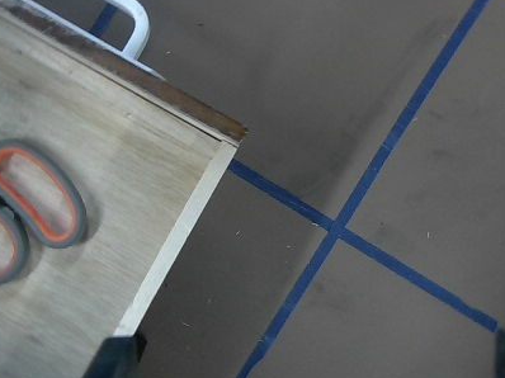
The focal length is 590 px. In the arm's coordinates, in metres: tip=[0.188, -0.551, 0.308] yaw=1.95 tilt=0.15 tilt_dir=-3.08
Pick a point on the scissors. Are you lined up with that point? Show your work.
Scissors: pixel (1, 185)
Spot straight below the gripper: (269, 219)
Gap right in the picture ~ -0.157 m
Gap up in the picture ~ 0.037 m
Picture right, in the arm's axes = (cos(yaw), sin(yaw)) = (cos(1.95), sin(1.95)) = (-0.370, 0.929)
Picture up, in the arm's axes = (-sin(yaw), cos(yaw)) = (-0.929, -0.370)
Move = gap right * picture right + gap up * picture up = -0.157 * (-0.370, 0.929) + 0.037 * (-0.929, -0.370) = (0.024, -0.160) m
Target = tip + move = (0.188, -0.551) + (0.024, -0.160) = (0.212, -0.711) m
Length of the move = sqrt(0.024**2 + (-0.160)**2) = 0.162 m
Lined up (within 0.02 m)? 0.162 >= 0.02, so no
